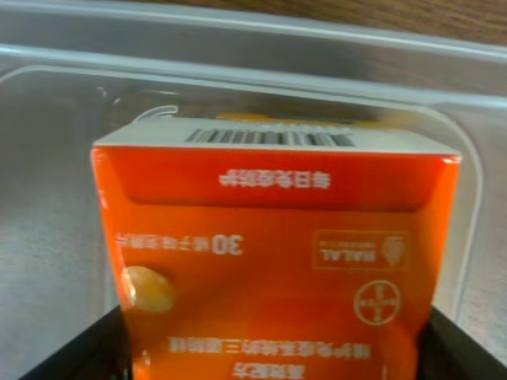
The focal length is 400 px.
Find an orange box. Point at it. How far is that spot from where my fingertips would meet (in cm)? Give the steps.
Where the fingertips would meet: pixel (253, 326), depth ≈ 9.5 cm
Orange box: pixel (276, 219), depth ≈ 7.3 cm
Ahead = object depth − fingertip depth = 7.3 − 9.5 = -2.2 cm
Right of the fingertips ≈ 0.4 cm
Down from the fingertips ≈ -2.8 cm
Straight-line distance = √(ahead² + right² + down²) = √((-2.2)² + 0.4² + (-2.8)²) = 3.6 cm
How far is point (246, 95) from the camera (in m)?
0.153
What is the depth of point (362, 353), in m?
0.077
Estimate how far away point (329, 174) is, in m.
0.071
